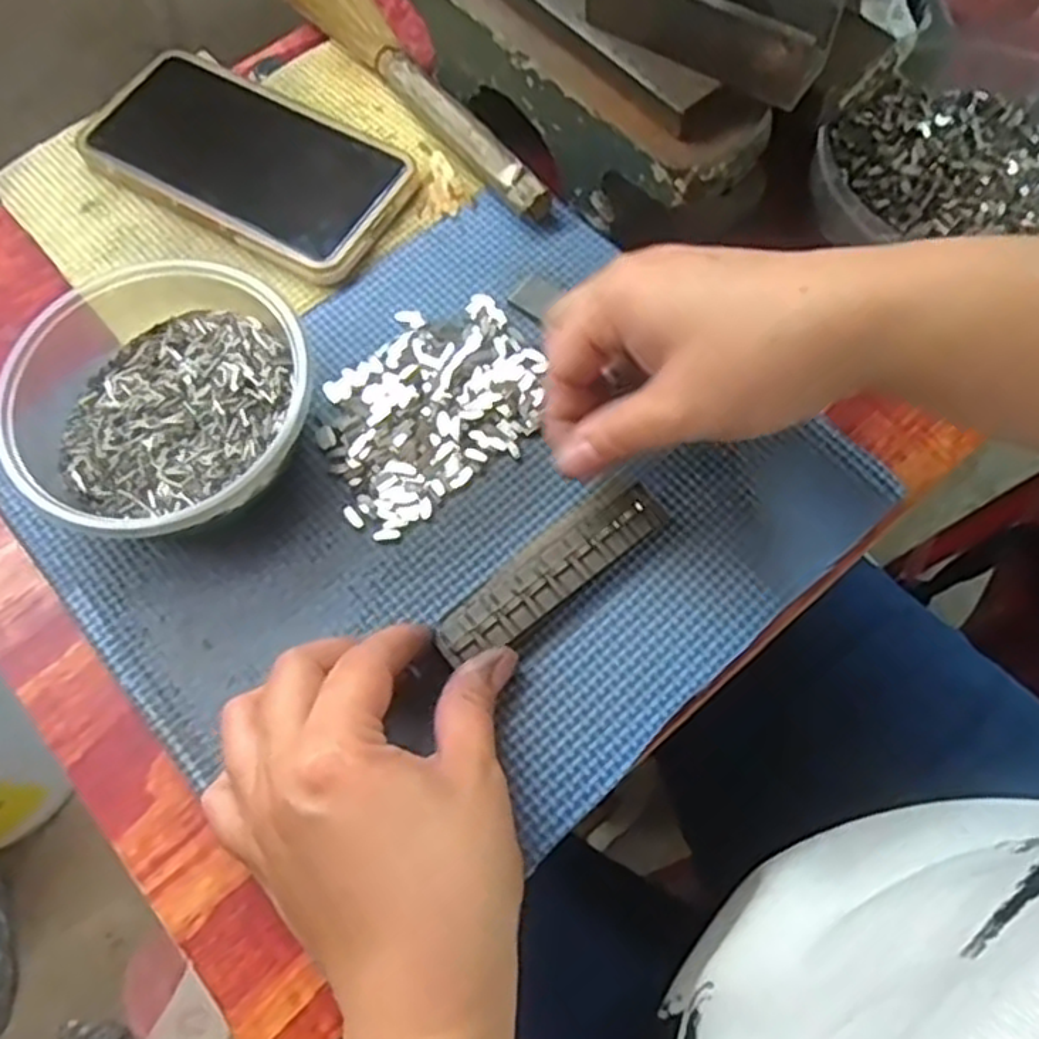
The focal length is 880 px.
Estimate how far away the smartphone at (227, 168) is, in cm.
41.5
